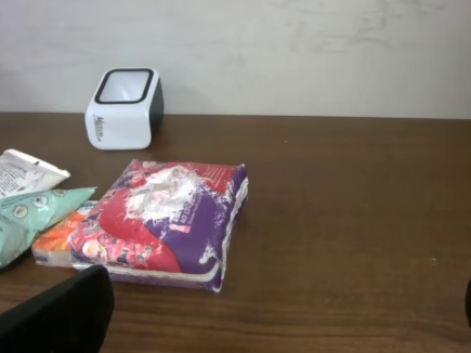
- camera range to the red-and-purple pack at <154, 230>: 276 millimeters
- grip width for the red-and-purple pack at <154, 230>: 120 millimeters
